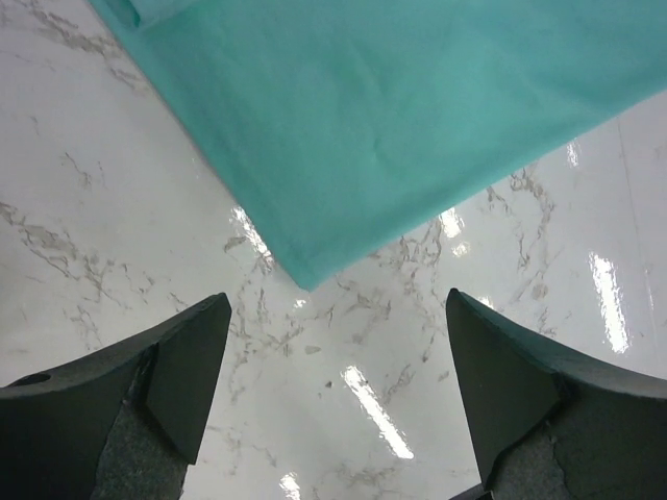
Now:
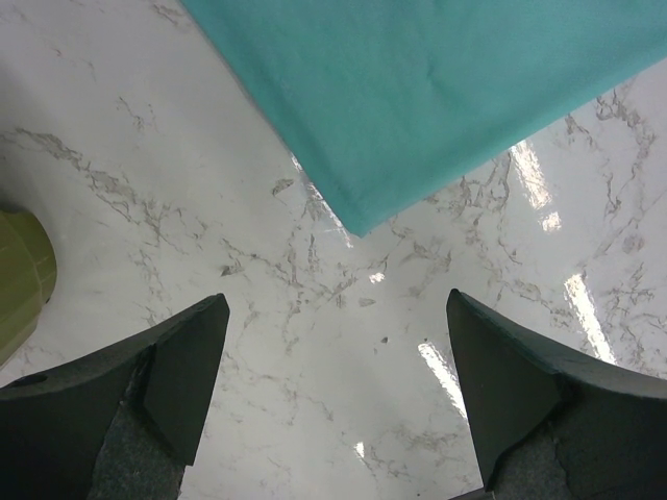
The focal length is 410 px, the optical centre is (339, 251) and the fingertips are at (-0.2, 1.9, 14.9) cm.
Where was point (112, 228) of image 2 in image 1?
[46, 284]
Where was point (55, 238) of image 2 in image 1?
out of view
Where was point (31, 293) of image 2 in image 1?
out of view
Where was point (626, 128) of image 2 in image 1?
[533, 198]
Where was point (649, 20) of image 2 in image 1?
[548, 116]
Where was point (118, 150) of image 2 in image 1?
[60, 205]
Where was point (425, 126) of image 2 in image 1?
[370, 192]
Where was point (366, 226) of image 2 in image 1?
[315, 280]
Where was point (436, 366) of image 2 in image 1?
[374, 406]
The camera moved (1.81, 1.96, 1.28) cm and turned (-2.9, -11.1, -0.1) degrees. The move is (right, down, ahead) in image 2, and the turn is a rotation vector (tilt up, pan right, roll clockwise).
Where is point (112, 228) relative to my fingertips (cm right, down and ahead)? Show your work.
Same point in image 1: (46, 284)
Lens distortion: small
With the camera's turn undone = (46, 284) rotated by (2.9, 11.1, 0.1) degrees = (153, 260)
Shift in x = 153 - 112 = 41 px
Pixels from centre = 153 - 339 = -186 px
Depth = (focal length * move right - pixels from centre * move ahead) / shift = (410 * 1.81 - (-186) * 1.28) / 41 = (742.1 - (-238.08)) / 41 = 980.18 / 41 = 23.9 cm
Right of the camera: about -13.4 cm
Down from the camera: about -1.4 cm
Offset = (right, down, depth) - fingertips = (-13.4, -1.4, 23.9) - (-0.2, 1.9, 14.9) = (-13.2, -3.3, 9.0) cm
Is that point where the fingertips would close? no
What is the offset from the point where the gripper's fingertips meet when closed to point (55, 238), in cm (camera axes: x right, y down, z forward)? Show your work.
Same point in image 1: out of view, so can't triangulate
Depth by eye: about 24.4 cm
Right of the camera: about -17.1 cm
Down from the camera: about -0.8 cm
Offset = (right, down, depth) - fingertips = (-17.1, -0.8, 24.4) - (-0.2, 1.9, 14.9) = (-16.9, -2.7, 9.5) cm
Is that point where the fingertips would close? no
